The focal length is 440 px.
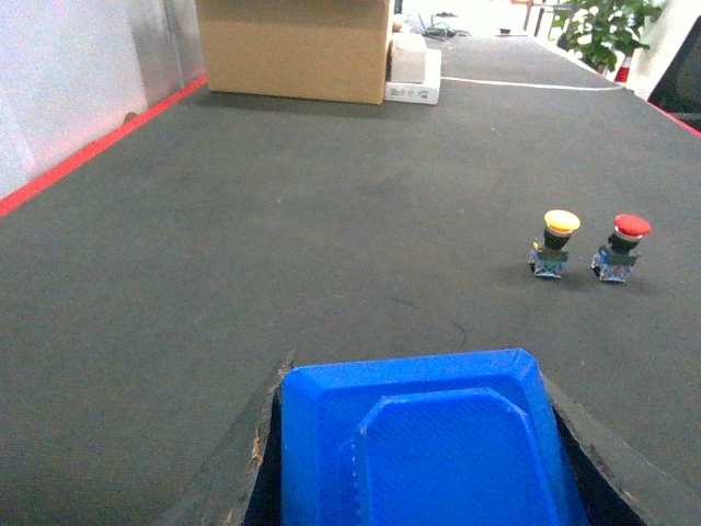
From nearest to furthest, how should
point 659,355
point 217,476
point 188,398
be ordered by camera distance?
point 217,476 < point 188,398 < point 659,355

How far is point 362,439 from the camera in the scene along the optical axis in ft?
0.213

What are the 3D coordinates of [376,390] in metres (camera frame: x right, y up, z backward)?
(0.002, -0.018, -0.070)

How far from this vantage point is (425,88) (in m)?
1.123

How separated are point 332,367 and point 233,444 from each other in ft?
0.066

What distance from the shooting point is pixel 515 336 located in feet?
1.518

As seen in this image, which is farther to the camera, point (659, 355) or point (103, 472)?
point (659, 355)

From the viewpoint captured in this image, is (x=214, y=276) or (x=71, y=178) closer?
(x=214, y=276)

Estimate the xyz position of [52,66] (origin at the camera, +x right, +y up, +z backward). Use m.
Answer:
(-0.521, 0.351, -0.743)

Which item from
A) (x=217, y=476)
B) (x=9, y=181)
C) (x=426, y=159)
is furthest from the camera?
(x=426, y=159)

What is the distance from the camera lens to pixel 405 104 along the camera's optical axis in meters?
1.131

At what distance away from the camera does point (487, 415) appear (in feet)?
0.227

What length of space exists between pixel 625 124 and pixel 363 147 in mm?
698

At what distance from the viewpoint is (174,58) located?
1.128 metres

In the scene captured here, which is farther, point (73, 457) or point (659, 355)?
point (659, 355)

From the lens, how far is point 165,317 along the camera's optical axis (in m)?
0.466

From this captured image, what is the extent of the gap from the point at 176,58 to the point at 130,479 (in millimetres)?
1123

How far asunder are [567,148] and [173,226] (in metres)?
0.797

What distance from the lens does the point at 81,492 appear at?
32.0cm

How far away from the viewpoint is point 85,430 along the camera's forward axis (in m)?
0.358

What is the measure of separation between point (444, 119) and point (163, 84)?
0.689 meters

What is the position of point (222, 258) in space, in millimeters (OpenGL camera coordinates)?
(-173, 20, -557)

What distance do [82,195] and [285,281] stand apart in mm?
393
